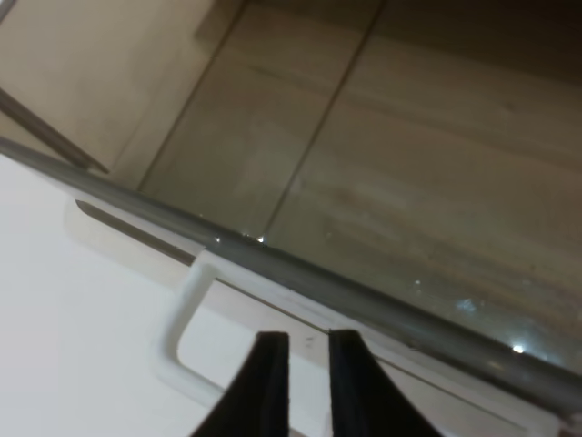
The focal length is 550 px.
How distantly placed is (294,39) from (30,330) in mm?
178

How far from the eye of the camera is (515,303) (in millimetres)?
188

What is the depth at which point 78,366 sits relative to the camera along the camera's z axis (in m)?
0.230

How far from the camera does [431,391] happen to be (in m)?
0.183

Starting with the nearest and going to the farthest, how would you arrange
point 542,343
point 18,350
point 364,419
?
point 364,419
point 542,343
point 18,350

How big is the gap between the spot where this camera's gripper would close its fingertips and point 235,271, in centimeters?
4.3

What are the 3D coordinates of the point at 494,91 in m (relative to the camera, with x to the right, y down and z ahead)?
(0.082, -0.052, 0.220)

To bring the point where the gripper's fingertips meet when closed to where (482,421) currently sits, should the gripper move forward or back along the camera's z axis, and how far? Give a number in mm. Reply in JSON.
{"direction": "forward", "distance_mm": 56}

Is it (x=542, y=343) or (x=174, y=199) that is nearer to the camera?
(x=542, y=343)

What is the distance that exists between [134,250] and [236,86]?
90 mm

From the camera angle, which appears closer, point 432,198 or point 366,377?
point 366,377

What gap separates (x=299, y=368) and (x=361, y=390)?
0.382 feet

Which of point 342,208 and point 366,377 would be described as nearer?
point 366,377

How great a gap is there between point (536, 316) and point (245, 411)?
0.445 feet

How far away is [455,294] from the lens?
0.640 feet

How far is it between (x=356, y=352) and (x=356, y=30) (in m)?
0.186

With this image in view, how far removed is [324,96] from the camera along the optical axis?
0.243 meters

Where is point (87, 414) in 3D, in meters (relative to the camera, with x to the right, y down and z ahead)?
(-0.080, 0.077, 0.221)

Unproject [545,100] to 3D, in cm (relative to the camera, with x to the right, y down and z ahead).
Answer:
(9.8, -4.7, 21.3)

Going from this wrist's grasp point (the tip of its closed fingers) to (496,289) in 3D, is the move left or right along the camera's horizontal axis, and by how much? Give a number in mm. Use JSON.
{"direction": "right", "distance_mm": 67}

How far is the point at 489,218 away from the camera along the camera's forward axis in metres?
0.201

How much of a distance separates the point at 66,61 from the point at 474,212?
168mm

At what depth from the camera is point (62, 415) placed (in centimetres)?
22.4

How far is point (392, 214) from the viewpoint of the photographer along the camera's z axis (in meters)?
0.212

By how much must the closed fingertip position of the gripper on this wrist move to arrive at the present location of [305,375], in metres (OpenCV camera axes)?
(0.001, 0.025, 0.081)

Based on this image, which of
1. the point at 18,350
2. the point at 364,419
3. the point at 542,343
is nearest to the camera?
the point at 364,419

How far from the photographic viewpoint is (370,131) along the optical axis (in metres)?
0.229
